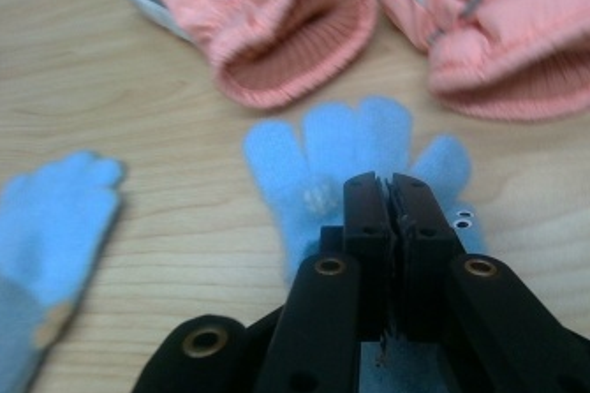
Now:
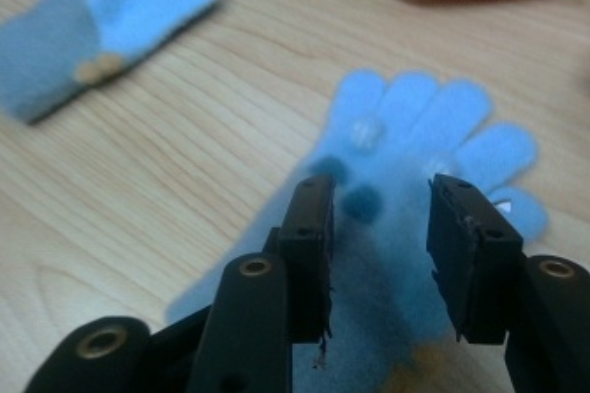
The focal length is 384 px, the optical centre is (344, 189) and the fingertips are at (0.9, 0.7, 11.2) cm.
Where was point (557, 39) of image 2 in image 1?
[390, 84]
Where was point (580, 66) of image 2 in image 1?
[415, 94]
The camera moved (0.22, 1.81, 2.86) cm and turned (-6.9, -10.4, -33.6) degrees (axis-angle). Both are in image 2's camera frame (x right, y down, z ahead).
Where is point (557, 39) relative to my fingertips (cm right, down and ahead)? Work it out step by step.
Same point in image 1: (390, 84)
Lens distortion: small
Corrected for the turn = (390, 84) rotated by (6.9, 10.4, 33.6) degrees = (532, 97)
Disparity in y = 97 − 39 = 58 px
Pixels from centre = 97 − 189 = -92 px
Depth = (focal length × move down − pixels from centre × move ahead) / disparity = (384 × 1.81 − (-92) × 2.86) / 58 = (695.04 − (-263.12)) / 58 = 958.16 / 58 = 16.5 cm
Right of the camera = (x − centre x) × depth / focal length = (557 − 344) × 16.5 / 384 = 9.2 cm
Down from the camera = (y − centre y) × depth / focal length = (39 − 189) × 16.5 / 384 = -6.4 cm
Offset = (right, down, depth) − fingertips = (9.2, -6.4, 16.5) − (0.9, 0.7, 11.2) = (8.3, -7.1, 5.3) cm
Between the fingers? no
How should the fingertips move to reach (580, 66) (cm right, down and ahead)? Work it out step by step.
Same point in image 1: (415, 94)
Lens distortion: small
Corrected for the turn = (415, 94) rotated by (6.9, 10.4, 33.6) degrees = (550, 121)
Disparity in y = 121 − 66 = 55 px
Pixels from centre = 121 − 189 = -68 px
Depth = (focal length × move down − pixels from centre × move ahead) / disparity = (384 × 1.81 − (-68) × 2.86) / 55 = (695.04 − (-194.48)) / 55 = 889.52 / 55 = 16.2 cm
Right of the camera = (x − centre x) × depth / focal length = (580 − 344) × 16.2 / 384 = 10.0 cm
Down from the camera = (y − centre y) × depth / focal length = (66 − 189) × 16.2 / 384 = -5.2 cm
Offset = (right, down, depth) − fingertips = (10.0, -5.2, 16.2) − (0.9, 0.7, 11.2) = (9.1, -5.9, 5.0) cm
Between the fingers? no
